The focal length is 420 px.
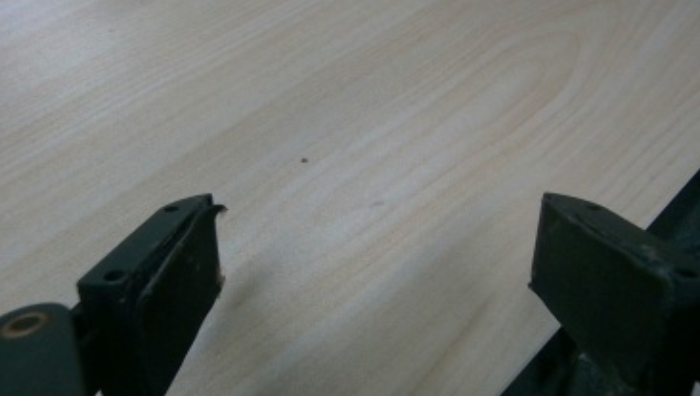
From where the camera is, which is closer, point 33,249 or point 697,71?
point 33,249

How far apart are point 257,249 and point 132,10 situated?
0.109 meters

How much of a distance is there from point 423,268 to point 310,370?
4.2cm

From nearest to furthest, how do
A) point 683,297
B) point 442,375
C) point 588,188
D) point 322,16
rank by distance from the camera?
point 683,297, point 442,375, point 588,188, point 322,16

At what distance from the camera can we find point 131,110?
137mm

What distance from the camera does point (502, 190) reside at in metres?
0.134

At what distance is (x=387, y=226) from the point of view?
0.415 feet

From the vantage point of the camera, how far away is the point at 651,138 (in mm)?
147

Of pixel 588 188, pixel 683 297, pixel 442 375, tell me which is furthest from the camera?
pixel 588 188

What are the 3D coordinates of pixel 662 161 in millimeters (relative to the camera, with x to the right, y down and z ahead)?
(108, -13, 143)

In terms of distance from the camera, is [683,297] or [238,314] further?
[238,314]

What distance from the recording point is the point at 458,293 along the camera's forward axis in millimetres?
119

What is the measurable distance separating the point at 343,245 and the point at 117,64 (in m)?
0.104

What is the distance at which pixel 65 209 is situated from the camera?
4.78 inches

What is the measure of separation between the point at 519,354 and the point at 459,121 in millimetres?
76

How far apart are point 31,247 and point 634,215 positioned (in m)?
0.183

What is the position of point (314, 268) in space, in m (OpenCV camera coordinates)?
(-0.010, 0.020, 0.120)

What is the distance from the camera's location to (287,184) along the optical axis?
0.130 meters

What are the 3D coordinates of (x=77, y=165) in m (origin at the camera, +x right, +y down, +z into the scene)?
(-0.085, -0.010, 0.127)

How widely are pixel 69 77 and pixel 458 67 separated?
0.455 ft

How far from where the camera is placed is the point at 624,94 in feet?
0.506

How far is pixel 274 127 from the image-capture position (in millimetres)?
138

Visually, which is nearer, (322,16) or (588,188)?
(588,188)
